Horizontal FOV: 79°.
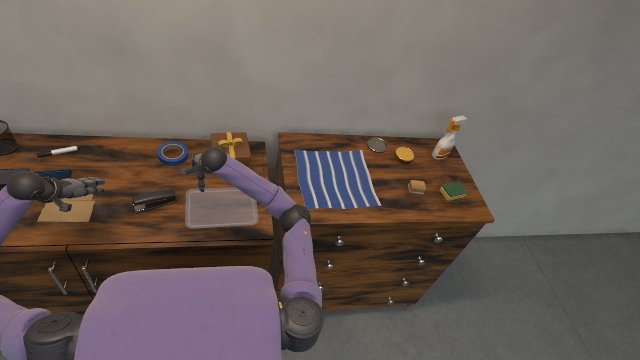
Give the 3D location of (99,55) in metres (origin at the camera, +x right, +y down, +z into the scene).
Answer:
(-0.734, -0.414, 1.286)

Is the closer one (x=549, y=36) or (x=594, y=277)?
(x=549, y=36)

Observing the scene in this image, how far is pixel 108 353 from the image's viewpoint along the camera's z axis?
0.734 m

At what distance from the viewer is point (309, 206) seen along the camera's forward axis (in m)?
1.422

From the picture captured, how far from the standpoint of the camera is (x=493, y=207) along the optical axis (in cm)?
241.5

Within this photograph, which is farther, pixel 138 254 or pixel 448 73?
pixel 448 73

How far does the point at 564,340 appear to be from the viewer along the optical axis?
227.8cm

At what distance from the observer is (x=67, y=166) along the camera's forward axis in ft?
4.622

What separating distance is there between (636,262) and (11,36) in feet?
12.418

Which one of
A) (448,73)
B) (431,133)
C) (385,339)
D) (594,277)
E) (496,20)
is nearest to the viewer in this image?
(496,20)

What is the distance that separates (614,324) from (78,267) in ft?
9.663

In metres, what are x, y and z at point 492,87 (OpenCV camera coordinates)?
(0.741, -0.397, 1.659)

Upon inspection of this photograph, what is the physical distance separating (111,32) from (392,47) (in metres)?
0.957

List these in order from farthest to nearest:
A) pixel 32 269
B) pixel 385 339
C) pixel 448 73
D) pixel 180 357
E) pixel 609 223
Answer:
pixel 609 223, pixel 385 339, pixel 448 73, pixel 32 269, pixel 180 357

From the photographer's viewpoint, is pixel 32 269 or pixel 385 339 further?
pixel 385 339

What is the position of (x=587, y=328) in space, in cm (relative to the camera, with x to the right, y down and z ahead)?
(163.6, 90.8, 236.3)

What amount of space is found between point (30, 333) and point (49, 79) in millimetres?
932

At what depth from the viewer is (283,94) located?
1.520 meters

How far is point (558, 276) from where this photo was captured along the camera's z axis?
2588 mm

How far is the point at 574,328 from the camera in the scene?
2.345m

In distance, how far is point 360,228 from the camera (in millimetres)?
1471

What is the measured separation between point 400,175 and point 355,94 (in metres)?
0.386

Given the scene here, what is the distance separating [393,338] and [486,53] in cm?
149.1
